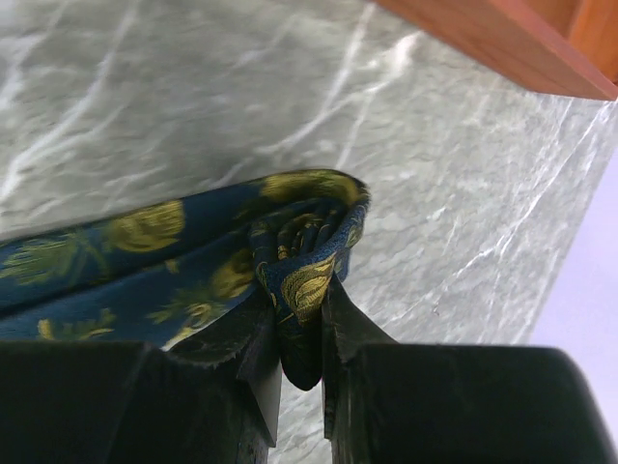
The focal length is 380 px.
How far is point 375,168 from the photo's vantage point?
0.615 feet

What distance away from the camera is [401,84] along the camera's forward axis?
177 mm

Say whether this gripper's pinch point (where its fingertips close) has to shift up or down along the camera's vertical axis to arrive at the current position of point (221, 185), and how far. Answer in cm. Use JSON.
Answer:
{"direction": "up", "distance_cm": 3.5}

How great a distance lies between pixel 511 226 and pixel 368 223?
0.177 meters

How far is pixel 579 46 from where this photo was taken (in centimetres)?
22.4

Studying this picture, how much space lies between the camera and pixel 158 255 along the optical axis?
0.133m

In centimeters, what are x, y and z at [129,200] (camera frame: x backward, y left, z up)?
(-12.3, 6.1, 1.0)

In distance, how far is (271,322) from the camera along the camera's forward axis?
0.097 meters

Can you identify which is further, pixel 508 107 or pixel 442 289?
pixel 442 289

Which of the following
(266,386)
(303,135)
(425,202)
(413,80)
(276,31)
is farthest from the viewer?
(425,202)

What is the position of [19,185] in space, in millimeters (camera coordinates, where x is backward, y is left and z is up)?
(-104, 82, 12)

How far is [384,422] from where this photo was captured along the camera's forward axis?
0.098 feet

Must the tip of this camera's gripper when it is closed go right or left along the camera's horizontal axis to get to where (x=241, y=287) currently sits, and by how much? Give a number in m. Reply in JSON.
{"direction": "left", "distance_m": 0.025}

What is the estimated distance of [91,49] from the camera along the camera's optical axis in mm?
102

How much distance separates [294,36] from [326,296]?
0.304 feet

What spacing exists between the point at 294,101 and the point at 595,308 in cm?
46.8

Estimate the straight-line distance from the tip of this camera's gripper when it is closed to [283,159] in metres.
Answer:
0.047

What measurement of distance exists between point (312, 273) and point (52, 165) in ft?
0.263

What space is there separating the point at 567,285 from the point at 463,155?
33.4 centimetres

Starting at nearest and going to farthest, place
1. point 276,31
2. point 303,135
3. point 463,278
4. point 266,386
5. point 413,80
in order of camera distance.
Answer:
point 266,386
point 276,31
point 303,135
point 413,80
point 463,278

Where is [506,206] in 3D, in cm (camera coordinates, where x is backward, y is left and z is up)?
(-29.4, -14.8, 1.8)

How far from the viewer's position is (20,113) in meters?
0.098

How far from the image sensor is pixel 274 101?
141mm

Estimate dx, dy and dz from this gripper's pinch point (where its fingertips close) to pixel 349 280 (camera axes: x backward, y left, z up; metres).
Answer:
(-0.059, -0.023, -0.009)

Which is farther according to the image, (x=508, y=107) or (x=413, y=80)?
(x=508, y=107)

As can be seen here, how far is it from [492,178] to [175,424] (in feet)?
0.877

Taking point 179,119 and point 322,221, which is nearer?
point 179,119
